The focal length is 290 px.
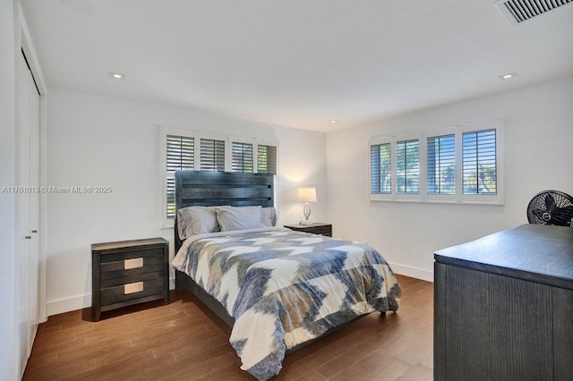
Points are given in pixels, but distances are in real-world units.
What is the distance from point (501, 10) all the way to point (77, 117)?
13.0ft

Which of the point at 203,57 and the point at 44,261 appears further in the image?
the point at 44,261

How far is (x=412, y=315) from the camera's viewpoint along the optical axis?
2973 millimetres

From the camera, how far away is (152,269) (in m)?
3.25

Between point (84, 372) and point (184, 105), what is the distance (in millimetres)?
2979

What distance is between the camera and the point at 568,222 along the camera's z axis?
2.18 metres

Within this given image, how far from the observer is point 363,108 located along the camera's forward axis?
3.99 metres

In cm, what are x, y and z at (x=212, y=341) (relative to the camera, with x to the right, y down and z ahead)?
(-64, 130, 251)

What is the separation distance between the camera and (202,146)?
4.09m

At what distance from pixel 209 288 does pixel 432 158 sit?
3.33 meters

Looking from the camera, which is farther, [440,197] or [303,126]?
[303,126]

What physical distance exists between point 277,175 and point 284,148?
1.63 ft

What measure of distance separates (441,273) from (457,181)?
3409 mm

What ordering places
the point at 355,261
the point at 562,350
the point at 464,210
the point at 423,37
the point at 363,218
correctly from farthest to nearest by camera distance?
the point at 363,218
the point at 464,210
the point at 355,261
the point at 423,37
the point at 562,350

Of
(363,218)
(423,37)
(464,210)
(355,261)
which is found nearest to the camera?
(423,37)

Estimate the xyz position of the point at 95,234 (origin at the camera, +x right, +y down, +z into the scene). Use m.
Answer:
(-2.19, 0.51, 3.34)

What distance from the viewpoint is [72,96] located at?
322 centimetres

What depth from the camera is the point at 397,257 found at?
443 centimetres

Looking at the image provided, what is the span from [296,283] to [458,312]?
151 cm

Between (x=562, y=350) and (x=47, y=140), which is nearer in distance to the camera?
(x=562, y=350)

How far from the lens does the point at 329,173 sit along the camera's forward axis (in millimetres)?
5547

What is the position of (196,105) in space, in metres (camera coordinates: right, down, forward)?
(-1.18, -1.12, 3.81)

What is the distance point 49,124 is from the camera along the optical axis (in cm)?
309
